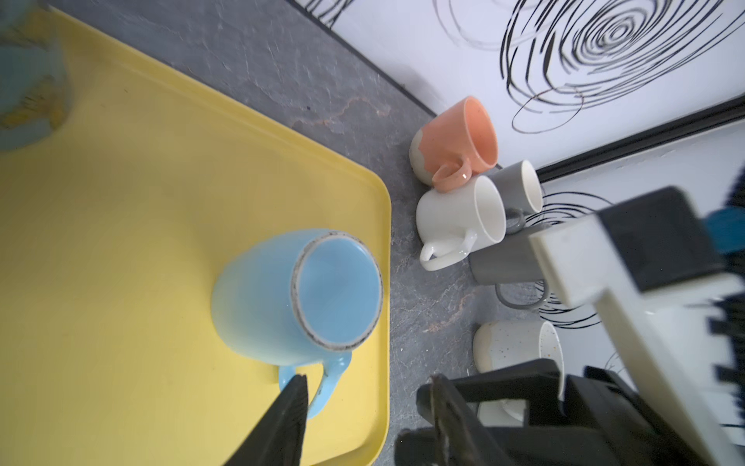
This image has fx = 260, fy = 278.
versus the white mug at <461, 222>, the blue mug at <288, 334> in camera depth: closer
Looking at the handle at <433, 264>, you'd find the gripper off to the left in this shot.
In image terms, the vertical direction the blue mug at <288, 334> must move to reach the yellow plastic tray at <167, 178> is up.
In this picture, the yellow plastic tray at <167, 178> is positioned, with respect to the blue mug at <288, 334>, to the left.
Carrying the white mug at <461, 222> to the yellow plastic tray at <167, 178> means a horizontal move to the left in the frame.
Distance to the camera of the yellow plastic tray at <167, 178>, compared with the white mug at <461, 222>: closer.
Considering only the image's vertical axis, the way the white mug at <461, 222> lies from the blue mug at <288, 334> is up.
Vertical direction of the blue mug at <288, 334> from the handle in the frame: down
